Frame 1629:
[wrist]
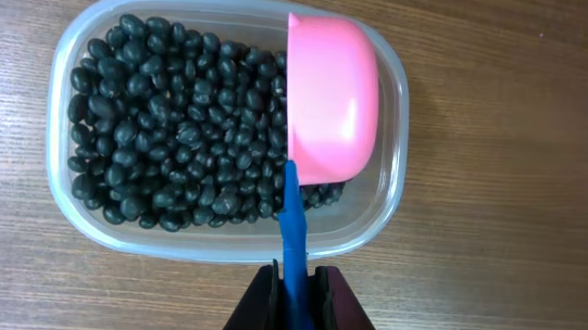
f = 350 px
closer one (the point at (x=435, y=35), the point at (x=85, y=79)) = point at (x=85, y=79)
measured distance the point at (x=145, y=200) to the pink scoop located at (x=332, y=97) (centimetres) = 9.6
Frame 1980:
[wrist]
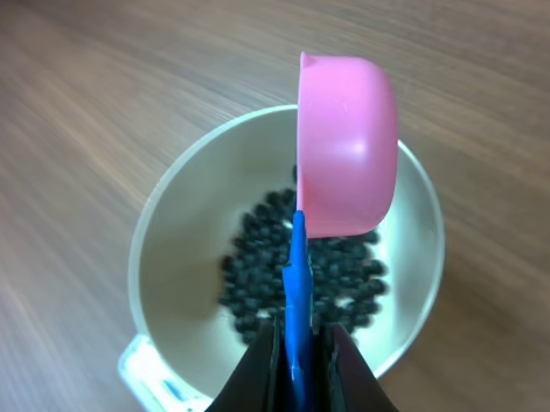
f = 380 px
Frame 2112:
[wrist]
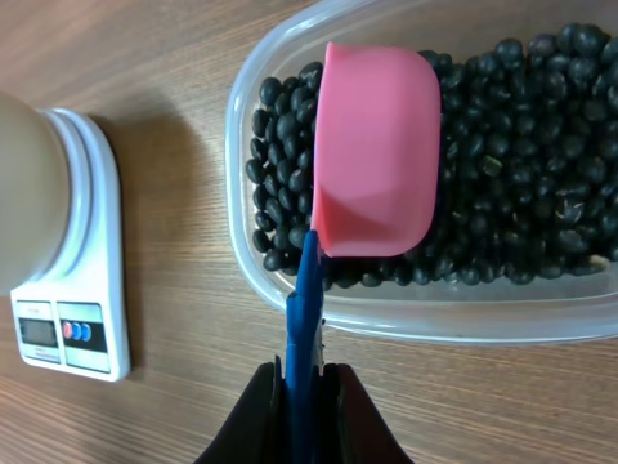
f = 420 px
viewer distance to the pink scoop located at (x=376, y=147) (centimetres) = 12.0
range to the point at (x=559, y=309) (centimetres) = 11.3
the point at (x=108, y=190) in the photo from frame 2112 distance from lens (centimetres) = 31.3
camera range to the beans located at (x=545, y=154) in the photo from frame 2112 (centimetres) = 15.8
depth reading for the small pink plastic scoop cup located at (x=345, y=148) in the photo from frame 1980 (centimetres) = 12.3
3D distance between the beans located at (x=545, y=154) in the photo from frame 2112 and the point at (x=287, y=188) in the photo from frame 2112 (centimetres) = 9.9
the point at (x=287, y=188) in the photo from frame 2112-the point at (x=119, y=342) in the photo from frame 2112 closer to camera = point at (x=287, y=188) in the photo from frame 2112
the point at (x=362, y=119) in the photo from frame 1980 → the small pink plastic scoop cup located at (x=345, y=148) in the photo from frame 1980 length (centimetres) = 1.1
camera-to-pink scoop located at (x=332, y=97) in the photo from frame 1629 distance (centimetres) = 13.4
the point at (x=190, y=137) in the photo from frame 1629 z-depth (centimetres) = 16.8
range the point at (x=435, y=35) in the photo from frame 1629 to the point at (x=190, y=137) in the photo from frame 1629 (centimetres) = 19.1
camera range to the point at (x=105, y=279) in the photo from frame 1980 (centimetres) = 35.5
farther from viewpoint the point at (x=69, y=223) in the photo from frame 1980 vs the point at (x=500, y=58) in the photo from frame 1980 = point at (x=69, y=223) in the photo from frame 1980
